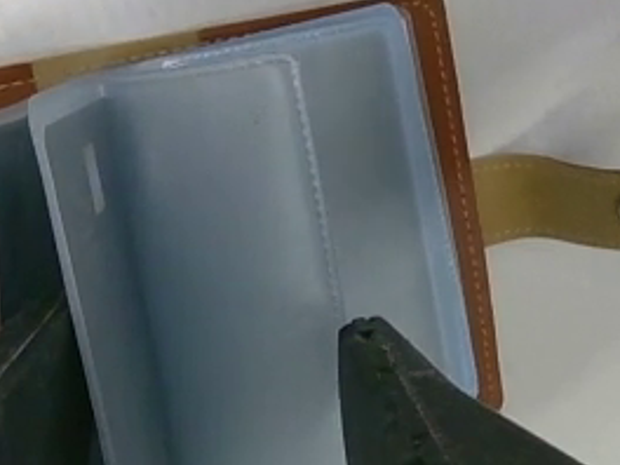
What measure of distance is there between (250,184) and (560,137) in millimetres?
112

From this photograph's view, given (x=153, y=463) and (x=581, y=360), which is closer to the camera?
(x=153, y=463)

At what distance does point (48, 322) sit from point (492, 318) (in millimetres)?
121

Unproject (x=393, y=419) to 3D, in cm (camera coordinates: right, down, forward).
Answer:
(0.9, 2.0, 10.0)

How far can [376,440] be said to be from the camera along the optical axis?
11.0cm

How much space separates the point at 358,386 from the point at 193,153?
0.048 m

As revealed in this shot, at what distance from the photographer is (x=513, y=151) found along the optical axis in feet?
0.745

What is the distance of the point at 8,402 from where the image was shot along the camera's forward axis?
0.332 ft

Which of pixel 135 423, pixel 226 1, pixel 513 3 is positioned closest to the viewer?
pixel 135 423

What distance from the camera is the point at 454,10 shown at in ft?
0.706

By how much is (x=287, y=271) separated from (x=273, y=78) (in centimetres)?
3.1

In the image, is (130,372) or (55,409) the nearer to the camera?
(55,409)

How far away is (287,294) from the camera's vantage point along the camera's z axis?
0.502ft

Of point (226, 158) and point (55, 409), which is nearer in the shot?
point (55, 409)

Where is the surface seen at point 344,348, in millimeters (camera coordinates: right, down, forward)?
(5, 17, 138)

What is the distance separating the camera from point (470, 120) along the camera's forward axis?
8.70 inches

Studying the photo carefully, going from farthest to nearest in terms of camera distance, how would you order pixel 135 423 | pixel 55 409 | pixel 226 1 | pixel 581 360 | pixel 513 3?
1. pixel 581 360
2. pixel 513 3
3. pixel 226 1
4. pixel 135 423
5. pixel 55 409

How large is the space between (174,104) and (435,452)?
78 millimetres

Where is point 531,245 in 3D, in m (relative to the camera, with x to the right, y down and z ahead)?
(0.055, 0.003, 0.234)

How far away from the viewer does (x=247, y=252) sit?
0.495ft

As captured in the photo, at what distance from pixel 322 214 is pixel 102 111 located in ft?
0.132

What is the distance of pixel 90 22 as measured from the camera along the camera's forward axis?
18.1 cm

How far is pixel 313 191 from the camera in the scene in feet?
0.499
